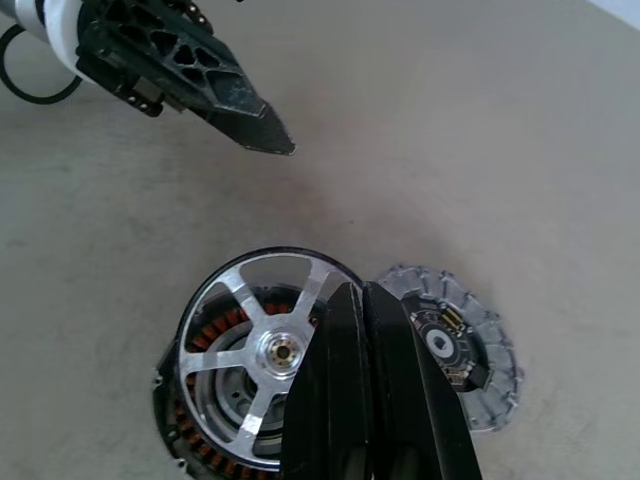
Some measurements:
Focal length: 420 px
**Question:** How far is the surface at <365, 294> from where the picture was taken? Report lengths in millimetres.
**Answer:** Approximately 94 millimetres.

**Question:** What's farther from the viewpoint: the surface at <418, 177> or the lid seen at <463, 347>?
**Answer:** That would be the surface at <418, 177>.

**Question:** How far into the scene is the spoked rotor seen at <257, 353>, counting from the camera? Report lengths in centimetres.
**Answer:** It's 13.6 centimetres away.

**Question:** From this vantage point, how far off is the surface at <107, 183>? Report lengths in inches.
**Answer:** Its depth is about 10.0 inches.

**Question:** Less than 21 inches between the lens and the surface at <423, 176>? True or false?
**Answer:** True

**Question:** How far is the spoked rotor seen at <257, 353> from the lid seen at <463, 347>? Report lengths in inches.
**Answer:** Somewhere around 4.6 inches.

